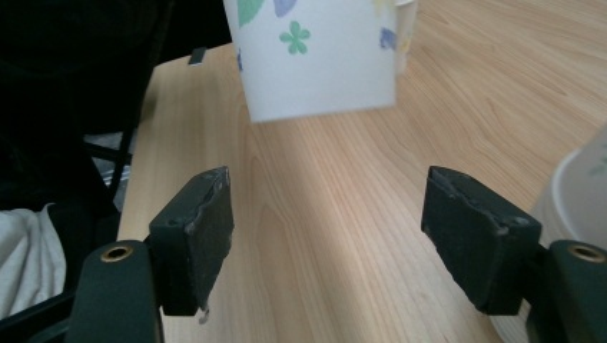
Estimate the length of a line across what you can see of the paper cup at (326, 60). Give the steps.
True span ≈ 4.9 cm
Endpoints: (238, 60), (392, 60)
Apparent span = 392 - 238 = 154 px
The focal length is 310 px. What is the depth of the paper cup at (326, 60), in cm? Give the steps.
Distance = focal length * true span / apparent span = 310 * 4.9 / 154 = 9.9 cm
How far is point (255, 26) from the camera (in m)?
0.09
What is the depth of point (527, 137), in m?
0.25
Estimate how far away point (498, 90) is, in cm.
29.5
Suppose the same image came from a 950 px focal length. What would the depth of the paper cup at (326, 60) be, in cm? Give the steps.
Distance = focal length * true span / apparent span = 950 * 4.9 / 154 = 30.2 cm
